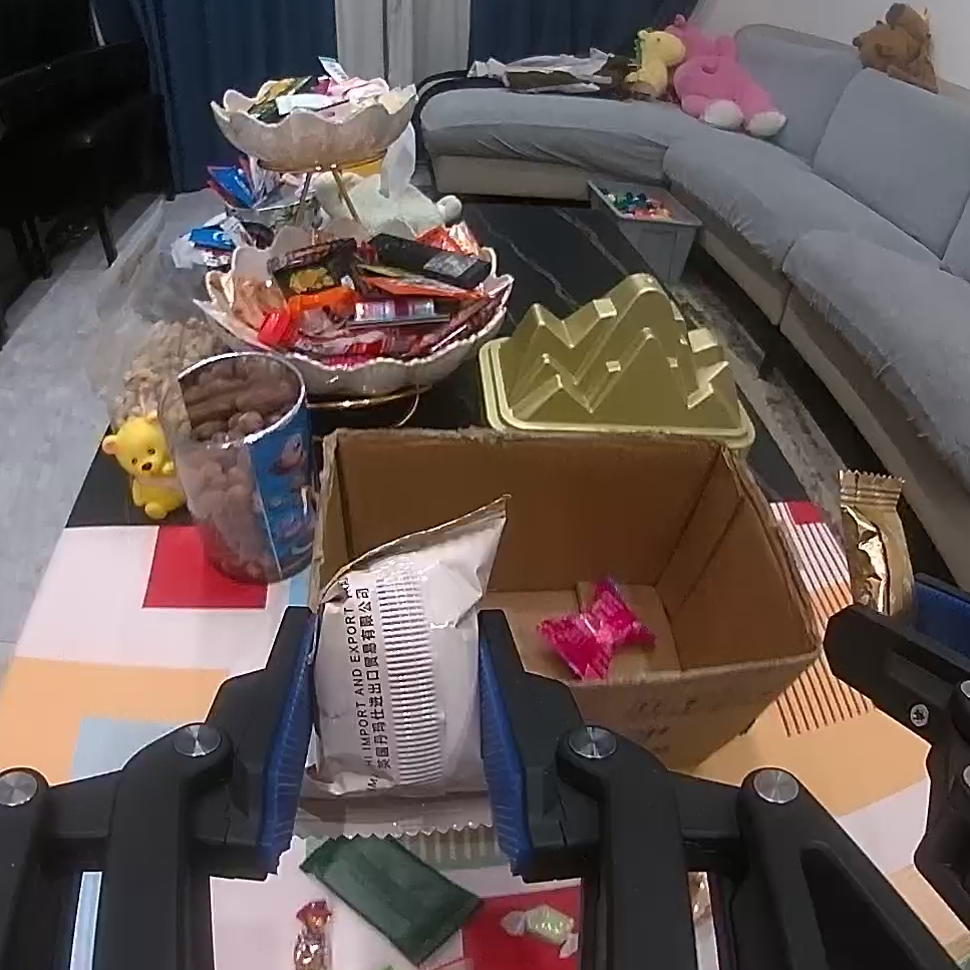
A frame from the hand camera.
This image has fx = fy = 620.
Which direction of camera yaw, right or left, would take the snack jar farther from the middle of the image?
A. left
B. right
Answer: B. right
If a tracker's offset is estimated x minus true x (rightward positive), and it put the estimate on the snack jar when the truth was the white packet at <397, 637>, is the offset positive or negative?
A. positive
B. negative
Answer: B. negative
Suppose a depth-based mist overlay is applied to the picture. Which of the white packet at <397, 637> or the snack jar would be hidden less by the mist?
A. the white packet
B. the snack jar
Answer: A. the white packet
With x counting up from the image's left edge, would assigning the white packet at <397, 637>'s x to the pink candy at <587, 637> by mistake give an x that is too small or too large?
A. too small
B. too large
Answer: A. too small
